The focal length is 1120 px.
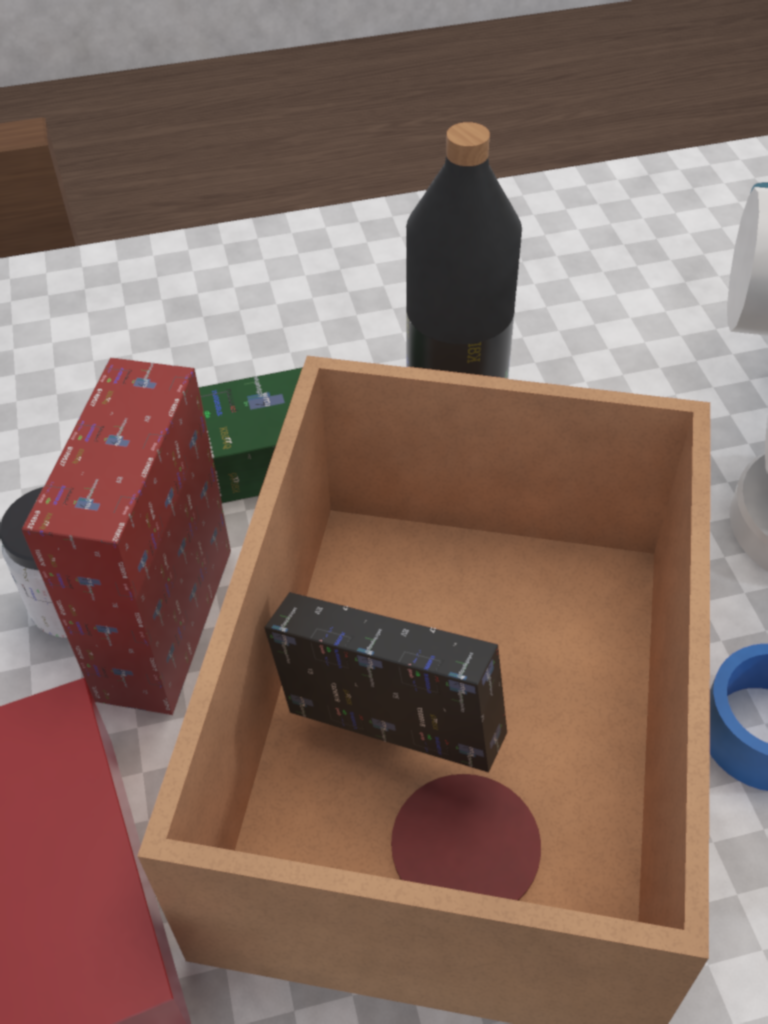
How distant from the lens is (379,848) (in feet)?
2.548

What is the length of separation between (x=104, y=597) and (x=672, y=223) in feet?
2.599

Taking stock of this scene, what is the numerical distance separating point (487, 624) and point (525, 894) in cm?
21.8

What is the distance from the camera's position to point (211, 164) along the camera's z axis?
2.479 meters

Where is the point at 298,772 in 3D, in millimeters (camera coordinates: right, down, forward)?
(-62, 189, 814)

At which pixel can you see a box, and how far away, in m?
(390, 679), 0.723 m

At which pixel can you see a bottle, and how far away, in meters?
[462, 264], 0.820 meters

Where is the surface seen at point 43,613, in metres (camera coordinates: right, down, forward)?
(-0.262, 0.078, 0.866)

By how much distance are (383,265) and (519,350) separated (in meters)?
0.190

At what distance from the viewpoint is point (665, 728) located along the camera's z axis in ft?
2.413

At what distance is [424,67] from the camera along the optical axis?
2.729 metres

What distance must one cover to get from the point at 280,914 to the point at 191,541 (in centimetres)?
30.1

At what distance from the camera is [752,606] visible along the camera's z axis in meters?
0.904

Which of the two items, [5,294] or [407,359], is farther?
[5,294]

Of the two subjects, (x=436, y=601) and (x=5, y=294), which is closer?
(x=436, y=601)

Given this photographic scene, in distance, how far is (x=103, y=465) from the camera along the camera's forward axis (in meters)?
0.728

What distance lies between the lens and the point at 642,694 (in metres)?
0.851

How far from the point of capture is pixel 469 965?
637 millimetres
